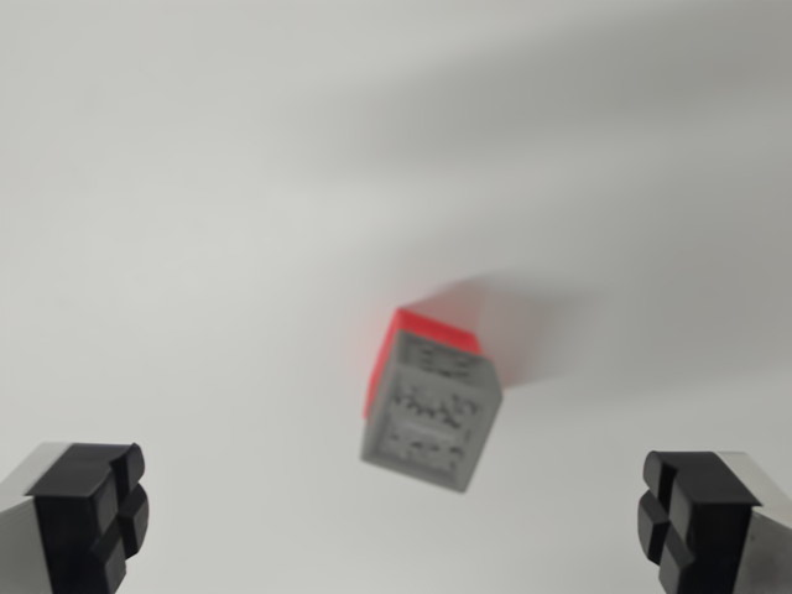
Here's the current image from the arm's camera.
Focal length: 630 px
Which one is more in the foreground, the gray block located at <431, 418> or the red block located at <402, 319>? gray block
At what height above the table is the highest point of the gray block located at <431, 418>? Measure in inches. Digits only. 4.2
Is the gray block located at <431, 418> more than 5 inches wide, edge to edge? No
